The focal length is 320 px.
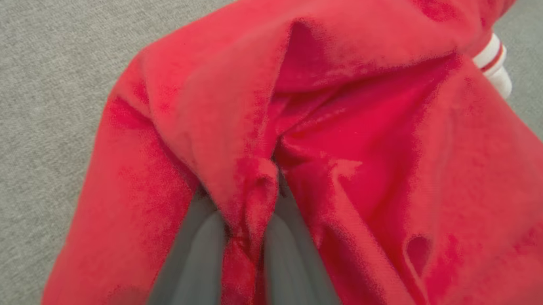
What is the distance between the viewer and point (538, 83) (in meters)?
0.262

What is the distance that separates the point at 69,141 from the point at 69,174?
0.014 meters

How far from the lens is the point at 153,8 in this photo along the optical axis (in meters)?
0.161

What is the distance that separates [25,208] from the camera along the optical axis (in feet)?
0.344

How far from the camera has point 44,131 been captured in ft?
0.386

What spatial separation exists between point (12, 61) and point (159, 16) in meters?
0.073

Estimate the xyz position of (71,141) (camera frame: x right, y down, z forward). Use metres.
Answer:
(-0.080, -0.004, 0.119)

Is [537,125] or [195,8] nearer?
[195,8]

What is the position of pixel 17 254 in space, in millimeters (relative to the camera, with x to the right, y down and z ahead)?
(-85, 35, 99)

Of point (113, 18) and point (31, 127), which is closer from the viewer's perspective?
point (31, 127)

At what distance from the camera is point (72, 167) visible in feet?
0.380

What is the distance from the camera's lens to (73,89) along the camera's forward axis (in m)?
0.128

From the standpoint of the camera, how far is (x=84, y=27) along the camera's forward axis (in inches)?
5.63

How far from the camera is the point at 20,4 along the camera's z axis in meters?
0.137

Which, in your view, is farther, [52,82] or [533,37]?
[533,37]

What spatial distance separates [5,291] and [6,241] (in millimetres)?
16

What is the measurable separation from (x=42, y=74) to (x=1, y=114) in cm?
2.4
